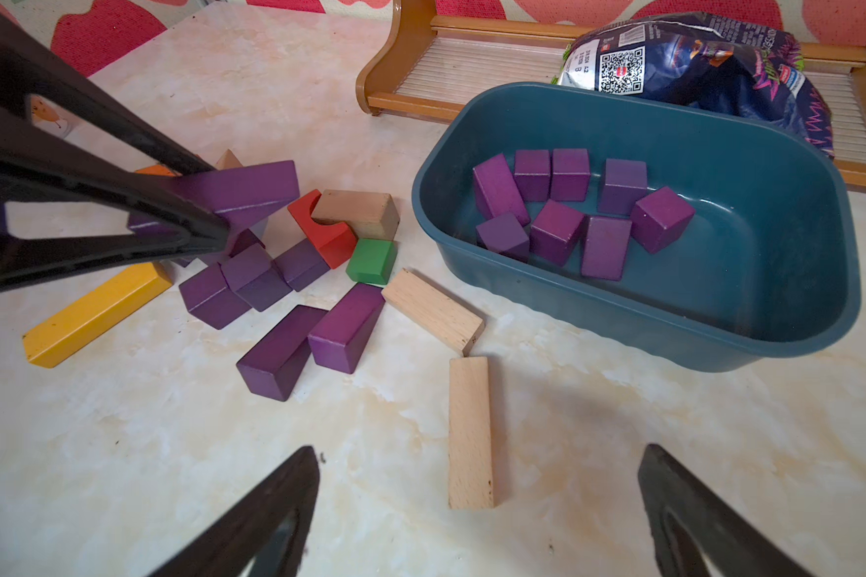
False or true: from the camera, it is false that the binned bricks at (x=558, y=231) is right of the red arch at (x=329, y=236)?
false
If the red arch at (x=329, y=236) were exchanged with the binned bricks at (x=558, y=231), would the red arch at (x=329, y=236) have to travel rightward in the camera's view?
yes
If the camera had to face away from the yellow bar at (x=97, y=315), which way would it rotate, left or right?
right
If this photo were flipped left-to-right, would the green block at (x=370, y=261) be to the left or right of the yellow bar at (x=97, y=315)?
left
